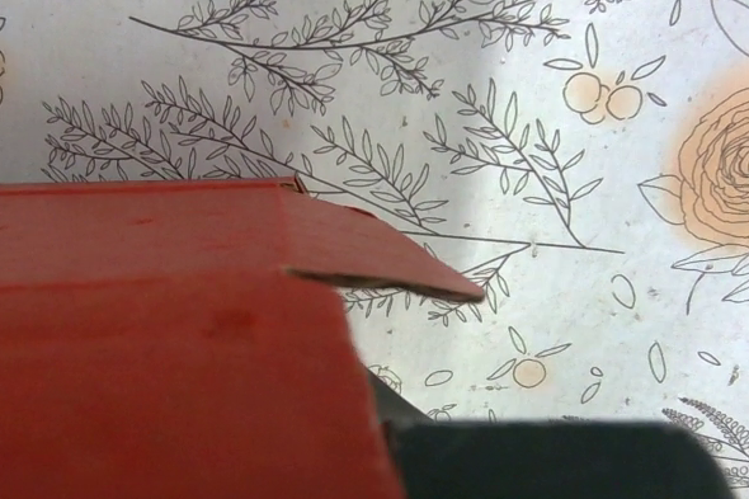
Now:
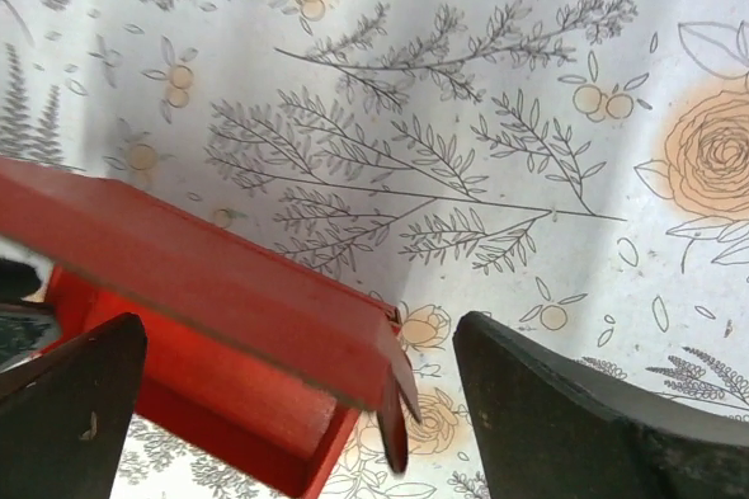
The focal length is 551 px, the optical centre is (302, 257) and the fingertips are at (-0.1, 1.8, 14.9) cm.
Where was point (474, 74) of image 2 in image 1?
[427, 56]
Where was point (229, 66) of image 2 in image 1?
[60, 44]
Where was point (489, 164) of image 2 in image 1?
[449, 184]
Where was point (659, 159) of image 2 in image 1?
[670, 173]
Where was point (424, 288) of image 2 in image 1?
[366, 345]
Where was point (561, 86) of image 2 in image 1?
[548, 74]
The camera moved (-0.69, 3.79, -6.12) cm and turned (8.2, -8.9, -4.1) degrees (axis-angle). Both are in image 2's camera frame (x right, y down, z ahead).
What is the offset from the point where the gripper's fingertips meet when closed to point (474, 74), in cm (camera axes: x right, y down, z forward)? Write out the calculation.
In image 1: (427, 56)
Lens distortion: small
Without the rotation = (427, 56) rotated by (-8.2, 8.9, 4.1) degrees = (526, 146)
Parallax in y = 146 - 74 = 72 px
Pixels from centre = 146 - 257 = -111 px
Depth = (focal length × move down - pixels from centre × move ahead) / parallax = (551 × 3.79 - (-111) × (-6.12)) / 72 = (2088.29 - 679.32) / 72 = 1408.97 / 72 = 19.6 cm
Right of the camera = (x - centre x) × depth / focal length = (474 - 302) × 19.6 / 551 = 6.1 cm
Down from the camera = (y - centre y) × depth / focal length = (74 - 257) × 19.6 / 551 = -6.5 cm
From the fingertips = (right, down, depth) - fingertips = (6.1, -6.5, 19.6) - (-0.1, 1.8, 14.9) = (6.2, -8.3, 4.7) cm
Would the fingertips close on that exact spot? no
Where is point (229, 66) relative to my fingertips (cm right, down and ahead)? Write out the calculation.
In image 1: (60, 44)
Lens distortion: small
Without the rotation = (60, 44) rotated by (-8.2, 8.9, 4.1) degrees = (176, 127)
Parallax in y = 127 - 66 = 61 px
Pixels from centre = 127 - 257 = -130 px
Depth = (focal length × move down - pixels from centre × move ahead) / parallax = (551 × 3.79 - (-130) × (-6.12)) / 61 = (2088.29 - 795.6) / 61 = 1292.69 / 61 = 21.2 cm
Right of the camera = (x - centre x) × depth / focal length = (229 - 302) × 21.2 / 551 = -2.8 cm
Down from the camera = (y - centre y) × depth / focal length = (66 - 257) × 21.2 / 551 = -7.3 cm
From the fingertips = (right, down, depth) - fingertips = (-2.8, -7.3, 21.2) - (-0.1, 1.8, 14.9) = (-2.7, -9.1, 6.3) cm
Would the fingertips close on that exact spot? no
